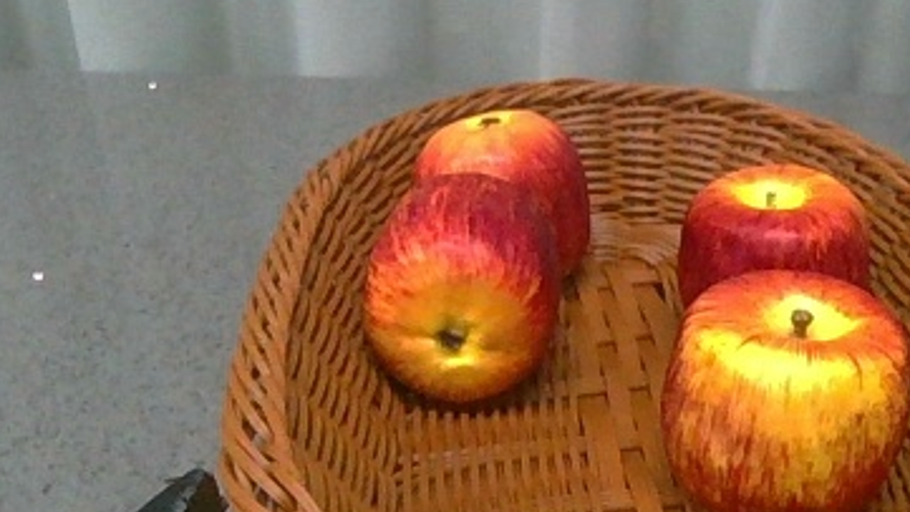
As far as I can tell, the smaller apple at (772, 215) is 33 centimeters from the camera.
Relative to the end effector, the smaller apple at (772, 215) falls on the right.
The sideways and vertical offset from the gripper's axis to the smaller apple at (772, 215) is 7 centimeters right and 8 centimeters down.
